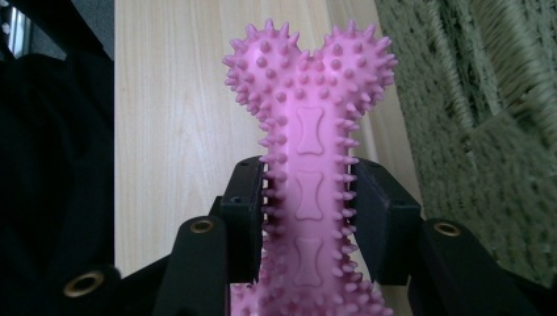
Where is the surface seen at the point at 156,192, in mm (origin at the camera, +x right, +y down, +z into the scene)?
(-99, 29, 234)

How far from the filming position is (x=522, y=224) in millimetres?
122

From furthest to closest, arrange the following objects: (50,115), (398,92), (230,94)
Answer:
(50,115)
(230,94)
(398,92)

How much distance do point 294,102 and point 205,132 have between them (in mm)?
175

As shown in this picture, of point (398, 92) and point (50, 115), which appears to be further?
point (50, 115)

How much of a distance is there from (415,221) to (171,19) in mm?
285

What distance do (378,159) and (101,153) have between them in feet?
0.933

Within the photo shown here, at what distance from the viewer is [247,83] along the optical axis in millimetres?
82

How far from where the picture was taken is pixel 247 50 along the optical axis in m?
0.082

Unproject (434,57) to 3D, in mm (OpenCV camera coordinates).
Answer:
(94, -60, 170)

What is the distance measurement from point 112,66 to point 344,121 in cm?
37.0

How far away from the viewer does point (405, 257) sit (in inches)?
2.70

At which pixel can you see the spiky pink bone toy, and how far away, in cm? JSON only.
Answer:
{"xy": [306, 163], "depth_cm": 7.8}

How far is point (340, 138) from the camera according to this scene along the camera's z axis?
7.6 centimetres

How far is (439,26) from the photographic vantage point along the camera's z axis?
0.534ft

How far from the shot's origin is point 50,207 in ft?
0.958

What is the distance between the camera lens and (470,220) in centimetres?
15.3

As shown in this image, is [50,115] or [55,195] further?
[50,115]
